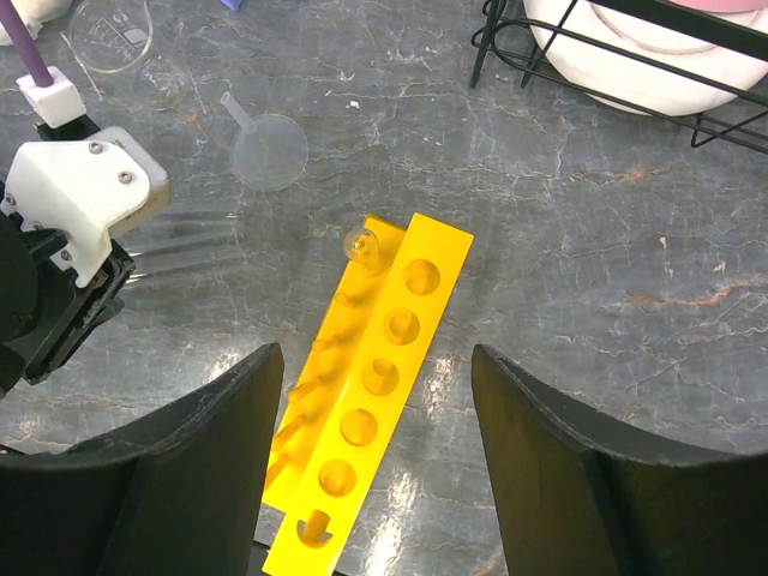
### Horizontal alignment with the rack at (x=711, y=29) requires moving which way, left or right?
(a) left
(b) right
(b)

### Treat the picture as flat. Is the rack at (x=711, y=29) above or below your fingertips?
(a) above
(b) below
(a)

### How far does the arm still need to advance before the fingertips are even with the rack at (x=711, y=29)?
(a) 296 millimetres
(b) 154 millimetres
(b)

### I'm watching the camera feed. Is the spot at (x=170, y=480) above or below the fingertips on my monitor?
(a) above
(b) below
(b)

